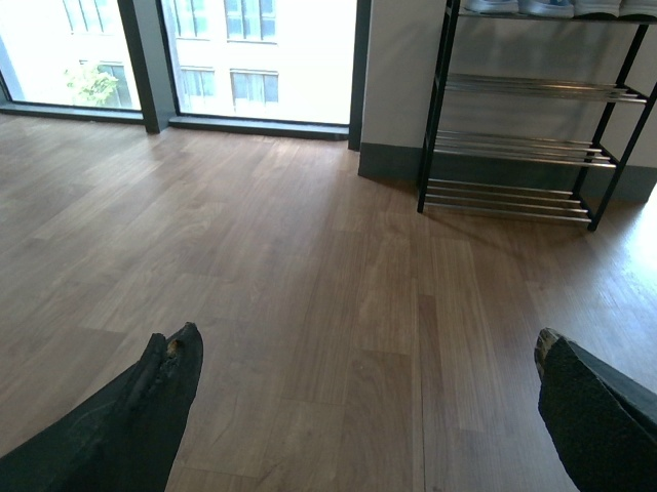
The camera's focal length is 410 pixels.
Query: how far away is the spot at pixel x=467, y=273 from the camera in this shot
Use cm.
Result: The distance from the camera to the spot at pixel x=467, y=273 is 94.6 centimeters.
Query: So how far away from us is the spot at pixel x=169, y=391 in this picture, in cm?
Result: Along the camera's viewing axis, the spot at pixel x=169, y=391 is 8.1 centimeters out.
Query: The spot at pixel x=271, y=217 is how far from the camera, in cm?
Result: The camera is separated from the spot at pixel x=271, y=217 by 113.9 centimeters.
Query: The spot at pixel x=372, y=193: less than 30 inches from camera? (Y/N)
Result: N
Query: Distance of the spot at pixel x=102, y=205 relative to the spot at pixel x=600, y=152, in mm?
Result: Between the spot at pixel x=600, y=152 and the spot at pixel x=102, y=205, the distance is 1443 millimeters.
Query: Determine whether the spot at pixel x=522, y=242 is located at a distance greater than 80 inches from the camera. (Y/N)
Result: N
